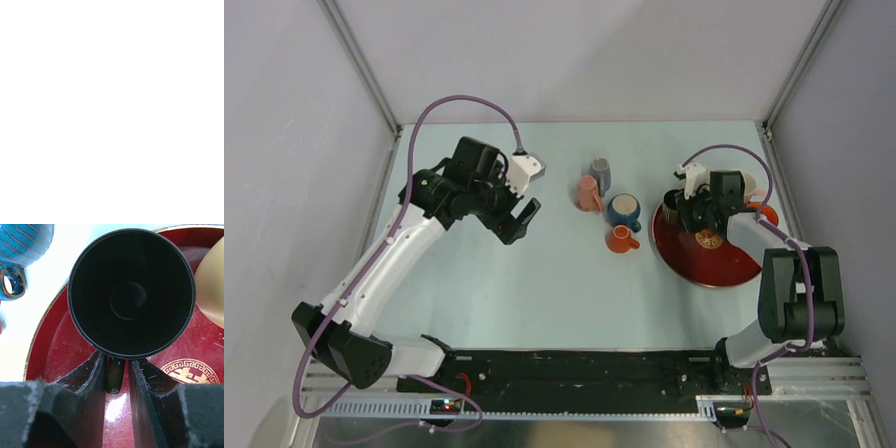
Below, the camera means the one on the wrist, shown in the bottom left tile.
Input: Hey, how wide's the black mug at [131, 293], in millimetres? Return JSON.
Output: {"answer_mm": 66}
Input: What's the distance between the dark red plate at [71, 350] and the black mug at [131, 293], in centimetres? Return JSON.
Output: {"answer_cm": 8.2}
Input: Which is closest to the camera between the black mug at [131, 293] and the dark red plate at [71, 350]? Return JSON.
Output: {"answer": "black mug"}
